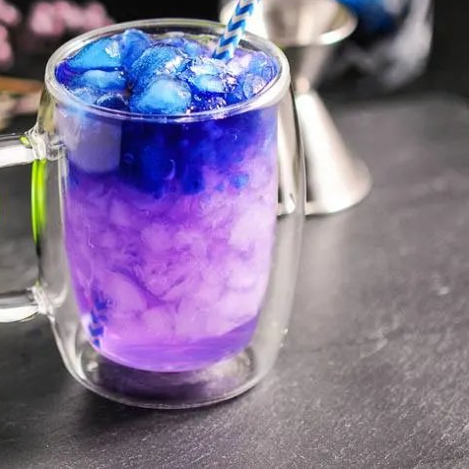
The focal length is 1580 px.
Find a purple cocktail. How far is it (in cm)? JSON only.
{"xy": [168, 198], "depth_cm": 49.5}
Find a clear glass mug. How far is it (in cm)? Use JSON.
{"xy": [148, 235], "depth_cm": 50.2}
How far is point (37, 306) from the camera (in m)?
0.537
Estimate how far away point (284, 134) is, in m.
0.527
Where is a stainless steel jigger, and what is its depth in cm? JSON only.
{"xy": [308, 66], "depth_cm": 64.5}
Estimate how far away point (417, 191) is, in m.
0.660
